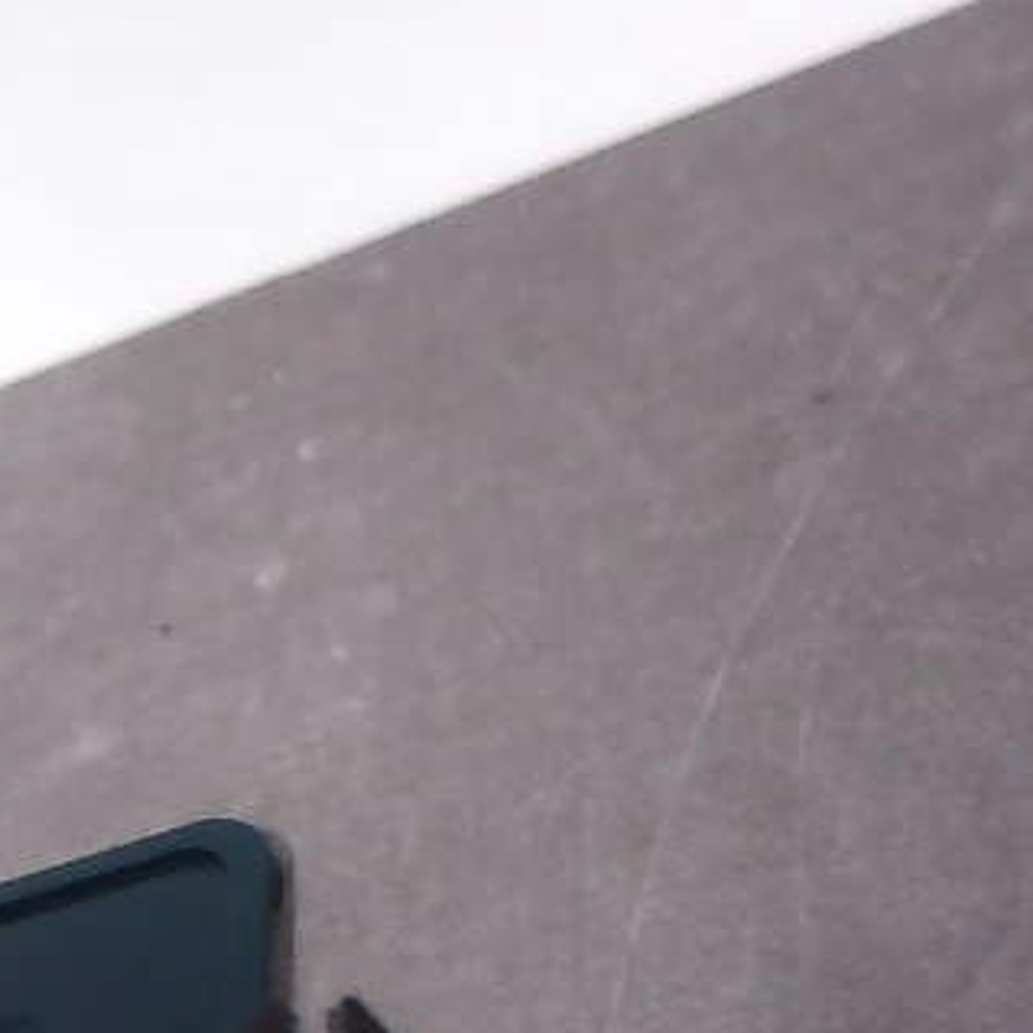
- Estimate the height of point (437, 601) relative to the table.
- approximately 0.0 inches
